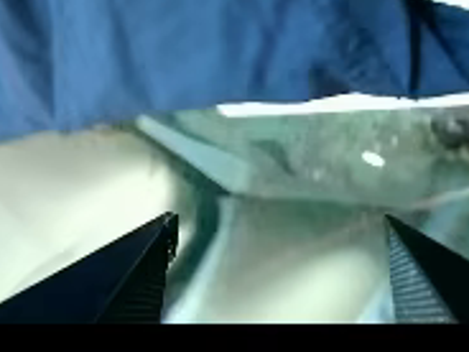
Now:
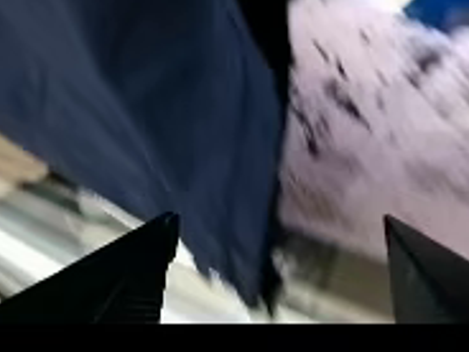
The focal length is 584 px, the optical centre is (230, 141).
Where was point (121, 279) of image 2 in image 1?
on the gripper
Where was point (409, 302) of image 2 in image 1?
on the gripper
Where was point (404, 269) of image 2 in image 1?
on the gripper
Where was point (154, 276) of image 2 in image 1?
on the gripper
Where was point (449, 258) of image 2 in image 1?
on the gripper
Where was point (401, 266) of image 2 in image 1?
on the gripper
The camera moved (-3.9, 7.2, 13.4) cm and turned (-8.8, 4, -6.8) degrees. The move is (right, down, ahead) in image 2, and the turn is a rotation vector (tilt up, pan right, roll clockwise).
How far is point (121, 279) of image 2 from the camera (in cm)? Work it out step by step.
Same point in image 1: it moves with the camera, so can't triangulate
Depth: about 12.4 cm
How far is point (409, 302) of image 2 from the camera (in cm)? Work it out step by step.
Same point in image 1: it moves with the camera, so can't triangulate
Depth: about 14.2 cm
